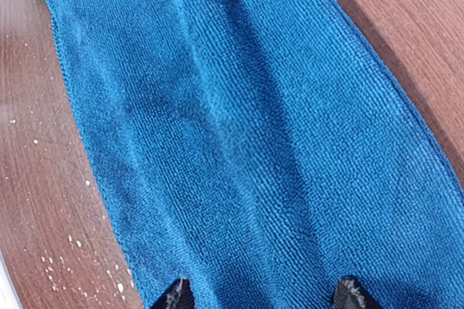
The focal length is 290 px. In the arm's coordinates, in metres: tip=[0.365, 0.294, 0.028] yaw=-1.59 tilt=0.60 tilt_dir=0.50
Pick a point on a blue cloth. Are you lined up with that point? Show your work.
Blue cloth: pixel (268, 166)
Going straight down, the gripper lands at: (272, 283)
Gap right in the image ≈ 0.000 m
Gap up in the image ≈ 0.045 m
Image right, in the arm's axes = (cos(yaw), sin(yaw)) = (cos(-1.59), sin(-1.59)) = (-0.019, -1.000)
Image up, in the arm's axes = (-sin(yaw), cos(yaw)) = (1.000, -0.019)
Move = gap right × image right + gap up × image up = 0.000 × (-0.019, -1.000) + 0.045 × (1.000, -0.019) = (0.045, -0.001) m
New position = tip + move = (0.365, 0.294) + (0.045, -0.001) = (0.410, 0.293) m
Distance to move = √(0.045² + (-0.001)²) = 0.045 m
Lined up (within 0.02 m)? 0.045 ≥ 0.02, so no
